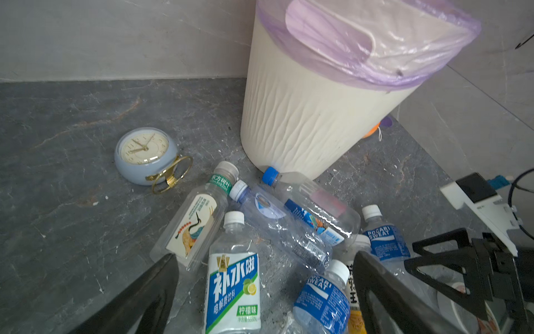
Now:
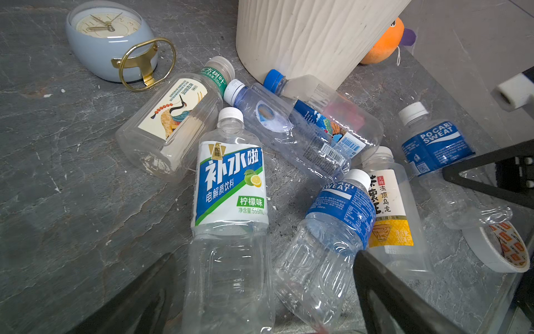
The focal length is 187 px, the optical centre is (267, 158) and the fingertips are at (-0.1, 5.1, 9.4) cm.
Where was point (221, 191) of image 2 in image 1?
[225, 302]
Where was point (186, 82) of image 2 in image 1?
[201, 198]
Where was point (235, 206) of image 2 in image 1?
[235, 316]
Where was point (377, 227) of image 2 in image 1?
[354, 317]
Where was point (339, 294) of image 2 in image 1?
out of view
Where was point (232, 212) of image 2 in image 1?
[233, 322]
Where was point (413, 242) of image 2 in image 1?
out of view
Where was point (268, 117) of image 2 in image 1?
[265, 205]
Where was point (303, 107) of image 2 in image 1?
[292, 204]
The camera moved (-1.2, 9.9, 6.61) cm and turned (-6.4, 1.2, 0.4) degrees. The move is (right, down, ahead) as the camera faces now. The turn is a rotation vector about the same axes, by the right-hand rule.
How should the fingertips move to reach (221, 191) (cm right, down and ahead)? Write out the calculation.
In image 1: (225, 302)
Lens distortion: small, but non-square pixels can throw off triangulation
Depth by eye ≈ 15.3 cm
Right of the camera = (x - centre x) × depth / focal length = (221 - 267) × 15.3 / 187 = -3.8 cm
Down from the camera = (y - centre y) × depth / focal length = (191 - 158) × 15.3 / 187 = 2.7 cm
Offset = (right, down, depth) - fingertips = (-3.8, 2.7, 15.3) - (-0.1, 5.1, 9.4) = (-3.7, -2.4, 5.9) cm
Between the fingers? no
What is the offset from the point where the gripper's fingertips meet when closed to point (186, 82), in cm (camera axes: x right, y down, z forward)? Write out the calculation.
In image 1: (201, 198)
Lens distortion: small, but non-square pixels can throw off triangulation
Depth by eye ≈ 19.9 cm
Right of the camera ≈ -8.6 cm
Down from the camera ≈ -7.5 cm
Offset = (right, down, depth) - fingertips = (-8.6, -7.5, 19.9) - (-0.1, 5.1, 9.4) = (-8.5, -12.6, 10.5) cm
Between the fingers? no
